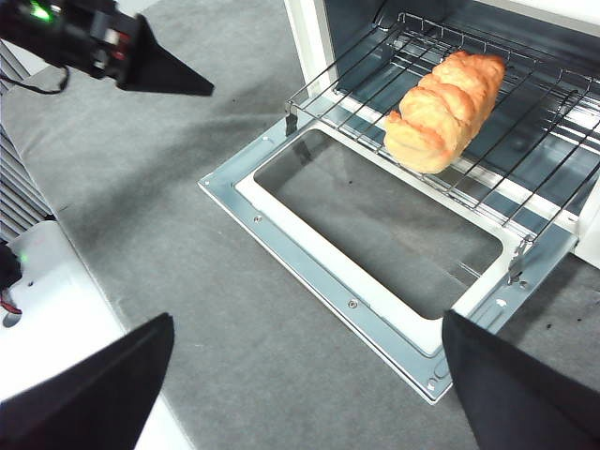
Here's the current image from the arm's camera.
Between the point at (x=422, y=394) and the point at (x=586, y=81), the one closer to the camera is the point at (x=422, y=394).
The point at (x=544, y=410) sits 7.7 cm from the camera.
Between the point at (x=43, y=187) and the point at (x=237, y=265), the one lying at greater depth is the point at (x=43, y=187).
In camera coordinates, the point at (x=138, y=76) has a depth of 36.0 cm.
The real-world distance between the point at (x=422, y=394) and the point at (x=586, y=81) is approximately 31.1 cm.
